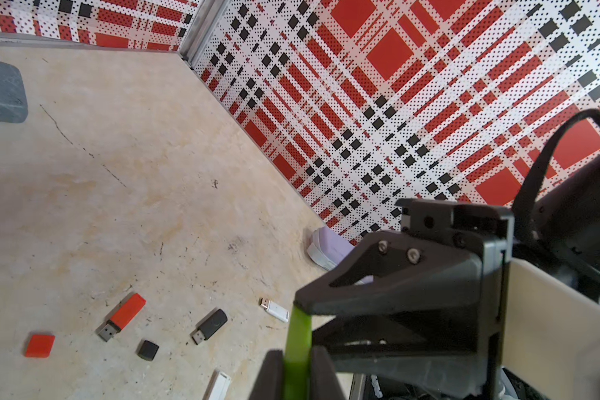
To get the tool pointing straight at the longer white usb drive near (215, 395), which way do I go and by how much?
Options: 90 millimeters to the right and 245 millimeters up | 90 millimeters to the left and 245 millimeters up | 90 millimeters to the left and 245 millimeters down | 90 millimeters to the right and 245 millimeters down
90 millimeters to the left and 245 millimeters down
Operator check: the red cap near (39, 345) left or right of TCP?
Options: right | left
left
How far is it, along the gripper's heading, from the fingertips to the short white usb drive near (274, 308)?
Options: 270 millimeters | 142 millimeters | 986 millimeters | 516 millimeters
270 millimeters
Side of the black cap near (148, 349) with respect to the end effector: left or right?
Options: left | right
left
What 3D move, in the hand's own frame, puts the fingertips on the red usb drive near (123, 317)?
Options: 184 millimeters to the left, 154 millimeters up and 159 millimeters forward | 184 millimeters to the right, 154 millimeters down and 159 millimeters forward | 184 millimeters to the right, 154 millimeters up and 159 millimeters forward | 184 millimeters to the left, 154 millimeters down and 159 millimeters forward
184 millimeters to the left, 154 millimeters down and 159 millimeters forward
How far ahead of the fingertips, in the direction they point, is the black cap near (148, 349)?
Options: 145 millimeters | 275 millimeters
145 millimeters
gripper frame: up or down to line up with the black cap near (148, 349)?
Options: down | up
down
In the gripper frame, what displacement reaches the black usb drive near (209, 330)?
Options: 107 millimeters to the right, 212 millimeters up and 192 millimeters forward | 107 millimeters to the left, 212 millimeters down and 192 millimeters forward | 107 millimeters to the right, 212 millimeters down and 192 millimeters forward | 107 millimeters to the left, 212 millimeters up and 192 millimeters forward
107 millimeters to the left, 212 millimeters down and 192 millimeters forward
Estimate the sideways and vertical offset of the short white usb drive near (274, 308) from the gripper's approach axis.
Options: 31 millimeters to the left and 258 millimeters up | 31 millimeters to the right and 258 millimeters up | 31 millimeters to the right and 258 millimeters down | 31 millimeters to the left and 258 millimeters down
31 millimeters to the left and 258 millimeters down
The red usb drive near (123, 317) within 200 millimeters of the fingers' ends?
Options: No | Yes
No
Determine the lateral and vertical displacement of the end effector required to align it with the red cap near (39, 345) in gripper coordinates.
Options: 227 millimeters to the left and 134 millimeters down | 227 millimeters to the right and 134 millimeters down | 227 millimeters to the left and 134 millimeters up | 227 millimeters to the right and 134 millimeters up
227 millimeters to the left and 134 millimeters down
